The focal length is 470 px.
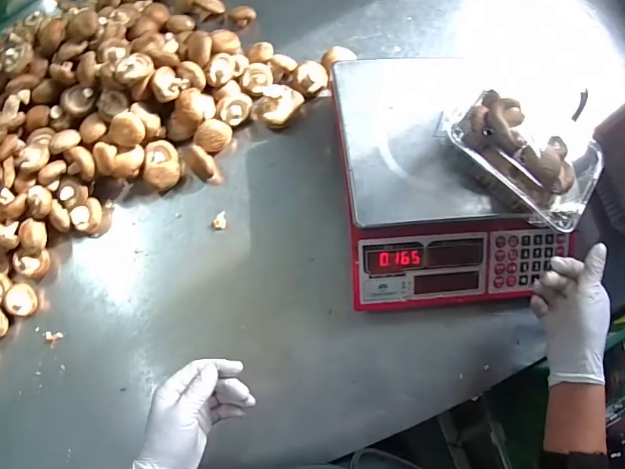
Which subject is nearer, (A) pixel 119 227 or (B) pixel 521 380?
(A) pixel 119 227

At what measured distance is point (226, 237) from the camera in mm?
617

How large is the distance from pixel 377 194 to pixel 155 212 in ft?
1.038

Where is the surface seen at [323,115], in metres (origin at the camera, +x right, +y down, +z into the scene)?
(0.018, -0.174, 0.664)

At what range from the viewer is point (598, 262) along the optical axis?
0.435m

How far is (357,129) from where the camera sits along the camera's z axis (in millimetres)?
530

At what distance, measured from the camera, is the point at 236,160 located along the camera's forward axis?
644mm

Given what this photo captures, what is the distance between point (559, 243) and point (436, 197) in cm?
18.8

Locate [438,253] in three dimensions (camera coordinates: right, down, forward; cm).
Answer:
(15.0, 2.1, 54.1)

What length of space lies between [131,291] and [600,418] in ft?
1.953

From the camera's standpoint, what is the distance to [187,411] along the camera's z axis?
0.407 metres

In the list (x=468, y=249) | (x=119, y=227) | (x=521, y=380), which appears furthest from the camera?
(x=521, y=380)

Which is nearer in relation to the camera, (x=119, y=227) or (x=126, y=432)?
(x=126, y=432)

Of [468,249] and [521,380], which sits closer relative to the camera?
[468,249]

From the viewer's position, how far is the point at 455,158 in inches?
20.14

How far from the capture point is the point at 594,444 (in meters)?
0.363

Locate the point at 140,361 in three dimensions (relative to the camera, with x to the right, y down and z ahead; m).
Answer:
(-0.227, 0.167, 0.571)

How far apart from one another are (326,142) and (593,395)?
463 millimetres

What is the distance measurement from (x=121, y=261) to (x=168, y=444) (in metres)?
0.309

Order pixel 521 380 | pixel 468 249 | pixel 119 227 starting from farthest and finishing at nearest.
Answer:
pixel 521 380 → pixel 119 227 → pixel 468 249

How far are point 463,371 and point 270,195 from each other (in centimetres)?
34.7

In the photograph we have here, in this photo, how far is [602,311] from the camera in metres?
0.415

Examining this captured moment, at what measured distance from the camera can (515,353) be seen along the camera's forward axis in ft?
1.876
